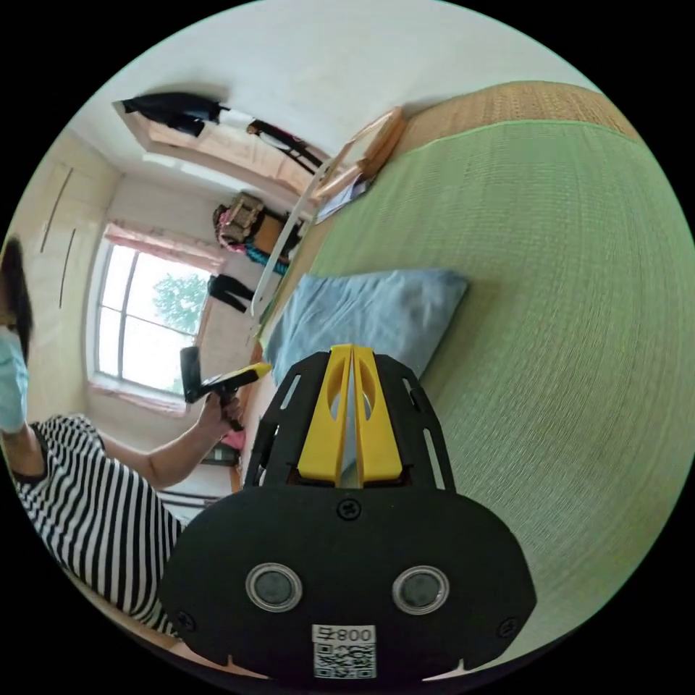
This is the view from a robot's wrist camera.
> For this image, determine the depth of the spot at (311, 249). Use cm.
74.3 centimetres
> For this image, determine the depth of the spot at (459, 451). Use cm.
18.3 centimetres
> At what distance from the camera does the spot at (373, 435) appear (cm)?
7.1 centimetres
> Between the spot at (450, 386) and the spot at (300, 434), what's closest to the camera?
the spot at (300, 434)
